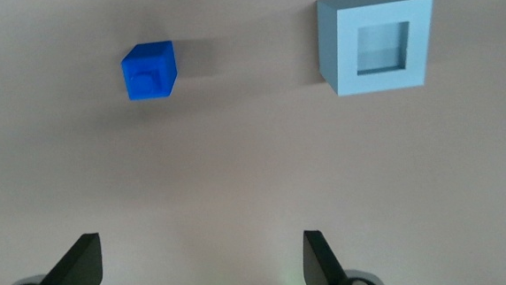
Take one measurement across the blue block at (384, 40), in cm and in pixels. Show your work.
Physical size: about 11.2 cm
Edges: (318, 44), (428, 39)
Size in pixels = sqrt((428 - 318)^2 + (44 - 39)^2) = 110 px
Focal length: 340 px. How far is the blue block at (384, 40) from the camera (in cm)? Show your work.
Depth = focal length * physical size / size in pixels = 340 * 11.2 / 110 = 34.6 cm
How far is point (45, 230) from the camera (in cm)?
54.6
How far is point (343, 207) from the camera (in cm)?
52.5
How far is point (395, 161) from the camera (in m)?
0.490
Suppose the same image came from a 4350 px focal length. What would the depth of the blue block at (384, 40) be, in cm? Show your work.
Depth = focal length * physical size / size in pixels = 4350 * 11.2 / 110 = 442.9 cm
